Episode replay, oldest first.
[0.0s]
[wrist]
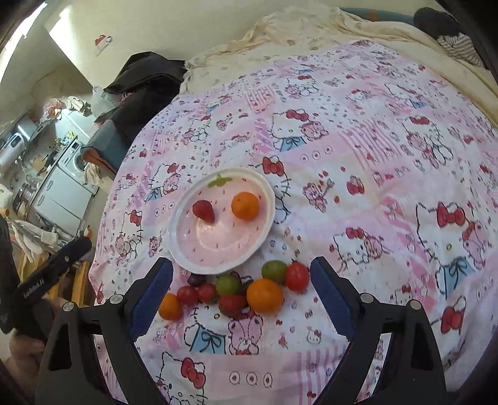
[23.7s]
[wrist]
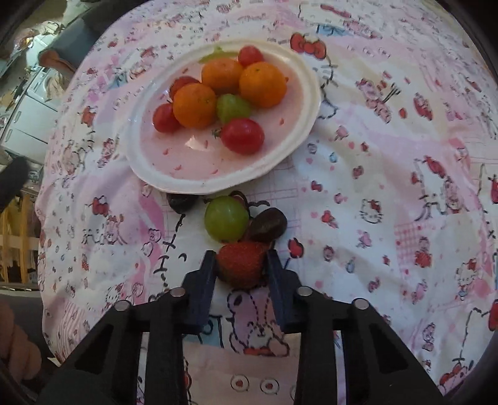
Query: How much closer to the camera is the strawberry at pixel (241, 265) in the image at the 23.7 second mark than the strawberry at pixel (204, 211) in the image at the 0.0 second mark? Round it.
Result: 22 centimetres
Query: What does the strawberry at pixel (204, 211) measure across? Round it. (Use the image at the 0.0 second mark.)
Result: 4 centimetres
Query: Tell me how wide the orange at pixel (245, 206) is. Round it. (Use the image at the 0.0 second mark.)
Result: 4 centimetres
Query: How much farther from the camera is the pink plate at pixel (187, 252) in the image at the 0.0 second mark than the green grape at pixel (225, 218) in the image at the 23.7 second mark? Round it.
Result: 18 centimetres
